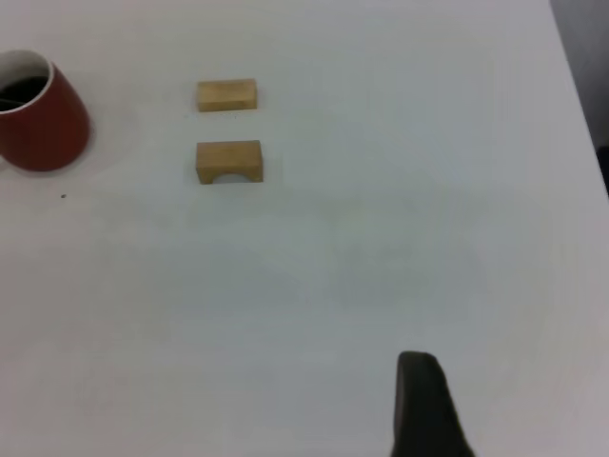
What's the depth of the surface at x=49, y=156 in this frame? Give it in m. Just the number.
0.57
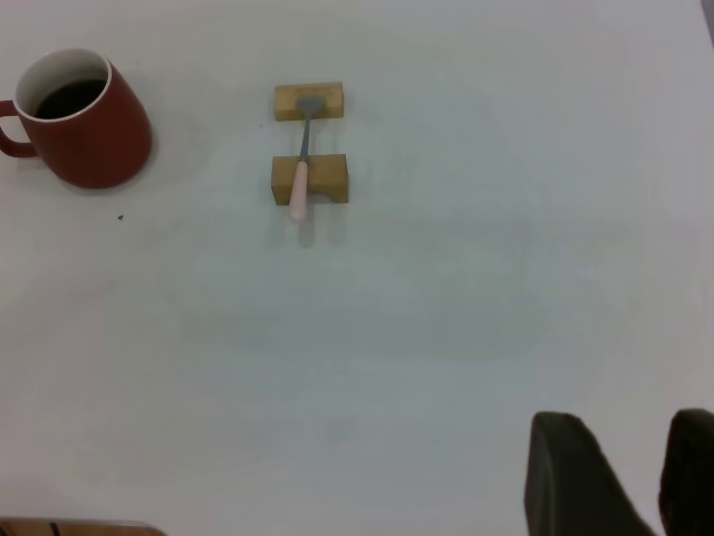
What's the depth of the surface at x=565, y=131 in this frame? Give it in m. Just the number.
0.61
